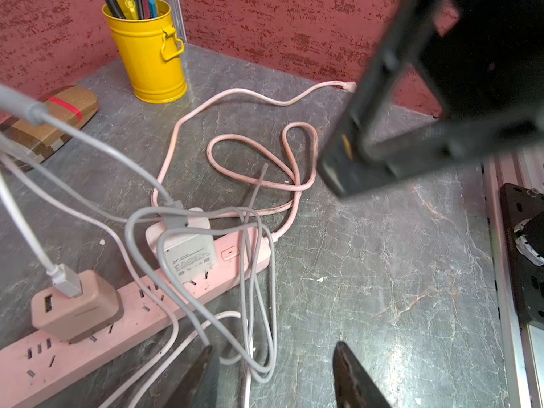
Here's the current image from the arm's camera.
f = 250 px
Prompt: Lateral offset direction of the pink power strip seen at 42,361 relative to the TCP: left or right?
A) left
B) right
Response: A

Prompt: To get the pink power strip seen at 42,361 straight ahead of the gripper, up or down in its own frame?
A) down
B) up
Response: A

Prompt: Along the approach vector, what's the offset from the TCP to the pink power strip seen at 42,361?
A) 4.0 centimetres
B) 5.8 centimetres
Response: B

